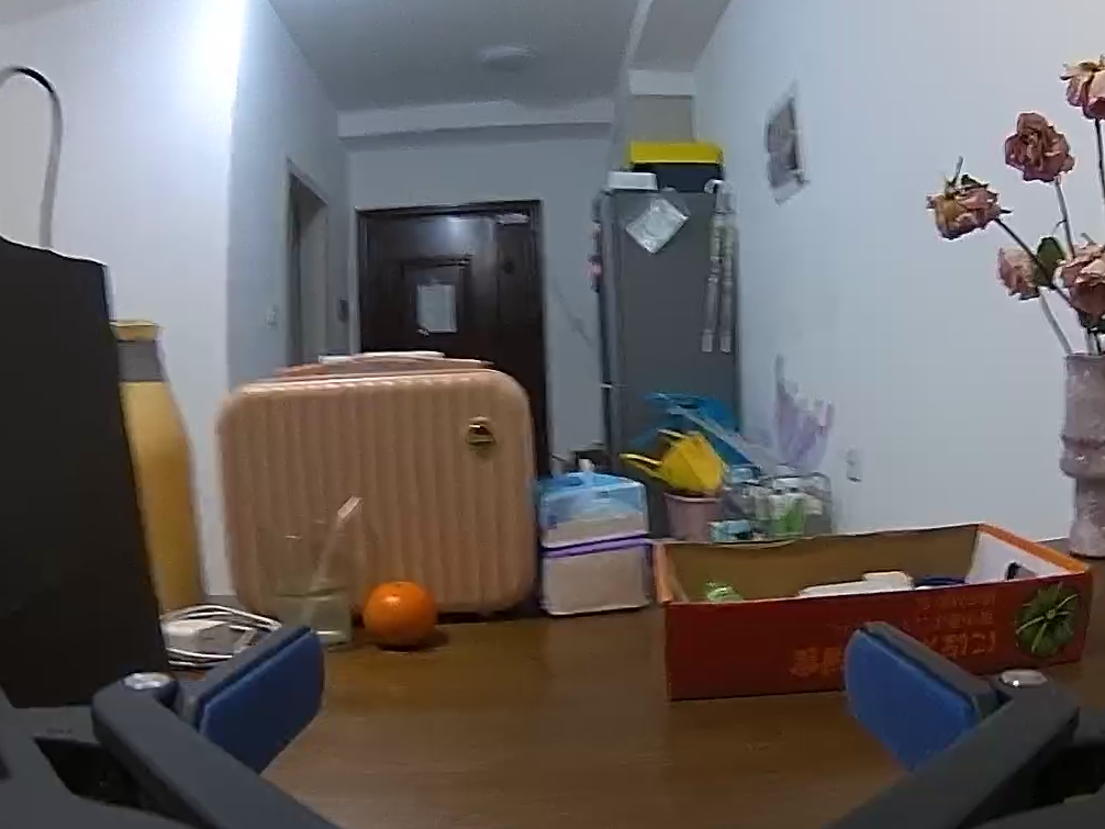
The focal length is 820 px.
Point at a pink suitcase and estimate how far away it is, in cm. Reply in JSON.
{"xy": [430, 437], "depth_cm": 75.2}
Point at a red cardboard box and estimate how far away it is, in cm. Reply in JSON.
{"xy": [778, 640], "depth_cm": 53.9}
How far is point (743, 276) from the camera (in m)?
3.305
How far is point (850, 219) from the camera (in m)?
2.124
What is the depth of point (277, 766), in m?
0.445
